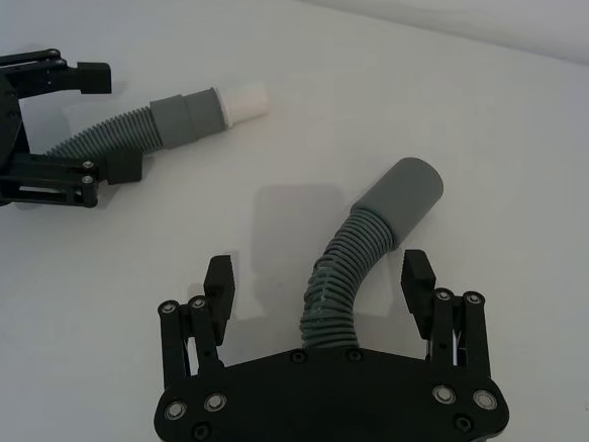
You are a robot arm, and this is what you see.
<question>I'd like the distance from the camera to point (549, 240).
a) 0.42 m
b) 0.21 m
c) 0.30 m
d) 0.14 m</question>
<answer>b) 0.21 m</answer>
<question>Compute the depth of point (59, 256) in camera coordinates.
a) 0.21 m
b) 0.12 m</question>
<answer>a) 0.21 m</answer>
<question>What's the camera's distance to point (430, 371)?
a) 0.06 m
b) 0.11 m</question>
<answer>b) 0.11 m</answer>
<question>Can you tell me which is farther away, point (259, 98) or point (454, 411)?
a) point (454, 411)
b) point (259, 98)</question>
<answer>b) point (259, 98)</answer>
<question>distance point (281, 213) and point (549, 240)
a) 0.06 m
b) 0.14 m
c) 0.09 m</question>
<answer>b) 0.14 m</answer>
